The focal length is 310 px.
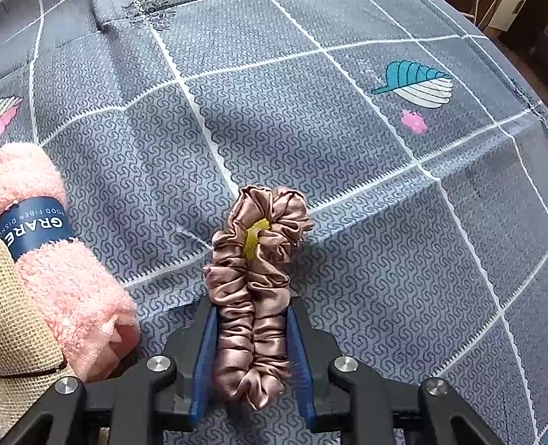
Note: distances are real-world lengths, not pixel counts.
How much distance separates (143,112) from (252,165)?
0.237 ft

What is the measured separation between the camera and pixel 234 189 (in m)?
0.145

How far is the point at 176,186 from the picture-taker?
142mm

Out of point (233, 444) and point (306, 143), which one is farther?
point (306, 143)

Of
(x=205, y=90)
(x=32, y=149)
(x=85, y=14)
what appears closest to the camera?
(x=32, y=149)

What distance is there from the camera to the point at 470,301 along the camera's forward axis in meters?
0.135

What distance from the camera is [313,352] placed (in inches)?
3.27

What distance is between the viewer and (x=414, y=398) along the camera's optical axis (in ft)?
0.214

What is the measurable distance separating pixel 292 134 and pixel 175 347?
12.2 cm

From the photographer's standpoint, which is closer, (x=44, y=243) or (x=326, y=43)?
(x=44, y=243)

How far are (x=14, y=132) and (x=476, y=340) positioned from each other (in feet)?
1.007

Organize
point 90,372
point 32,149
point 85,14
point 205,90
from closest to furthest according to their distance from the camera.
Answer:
point 90,372 < point 32,149 < point 205,90 < point 85,14

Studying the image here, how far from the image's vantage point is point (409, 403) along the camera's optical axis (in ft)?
0.209

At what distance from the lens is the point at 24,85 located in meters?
0.157

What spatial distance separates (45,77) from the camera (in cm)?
16.1

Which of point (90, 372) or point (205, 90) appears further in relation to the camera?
point (205, 90)

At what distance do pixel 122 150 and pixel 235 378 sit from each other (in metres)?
0.124

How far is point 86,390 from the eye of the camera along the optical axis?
0.061 metres

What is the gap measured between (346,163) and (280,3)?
0.165 metres

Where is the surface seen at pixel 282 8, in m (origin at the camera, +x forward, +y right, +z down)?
(0.210, 0.011, -0.177)

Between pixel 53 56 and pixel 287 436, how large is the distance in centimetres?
29.1

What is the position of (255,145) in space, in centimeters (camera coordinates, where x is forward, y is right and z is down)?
(15.6, -0.9, -4.0)

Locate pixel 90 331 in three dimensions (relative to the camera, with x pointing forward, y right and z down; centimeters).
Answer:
(8.5, -6.1, 3.7)
